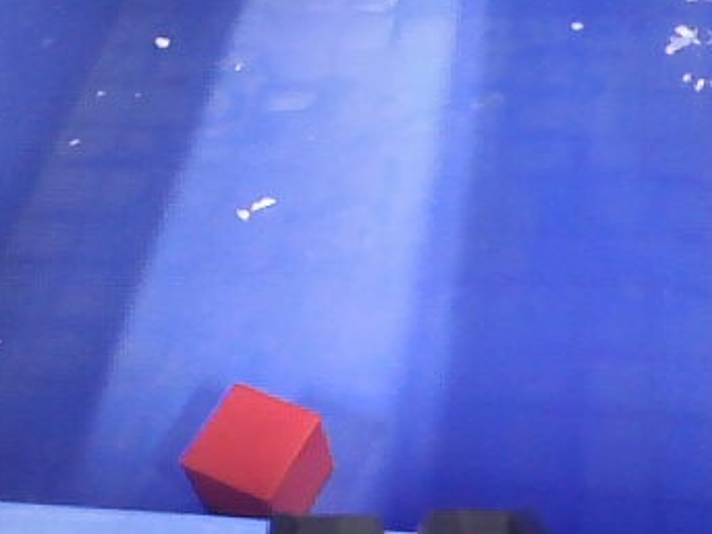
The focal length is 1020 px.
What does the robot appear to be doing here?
It seems to be getting ready to pick up an object from a blue surface.
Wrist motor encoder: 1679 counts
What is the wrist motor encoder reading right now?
The wrist motor encoder reads 1679 counts.
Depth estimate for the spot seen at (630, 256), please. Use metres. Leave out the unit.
0.424
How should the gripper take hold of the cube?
Turn the gripper to line up with two opposite faces of the cube, then close gently.
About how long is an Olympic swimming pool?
50 metres
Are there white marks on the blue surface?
Yes, there are several white marks scattered on it.
